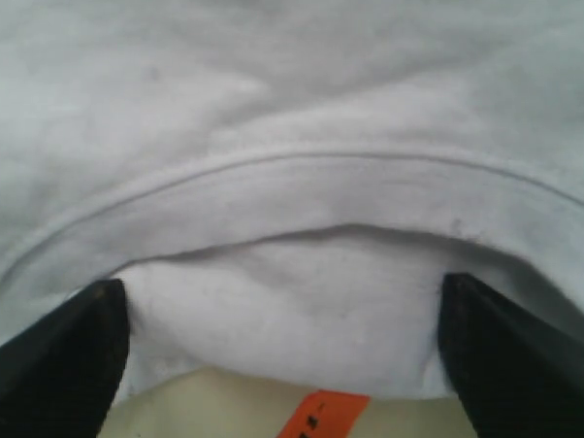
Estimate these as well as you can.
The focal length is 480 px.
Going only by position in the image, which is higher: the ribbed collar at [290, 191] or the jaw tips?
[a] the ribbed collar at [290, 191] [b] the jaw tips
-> a
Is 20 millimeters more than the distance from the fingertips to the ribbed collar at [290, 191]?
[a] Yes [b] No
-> b
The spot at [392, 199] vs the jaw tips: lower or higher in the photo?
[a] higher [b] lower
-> a
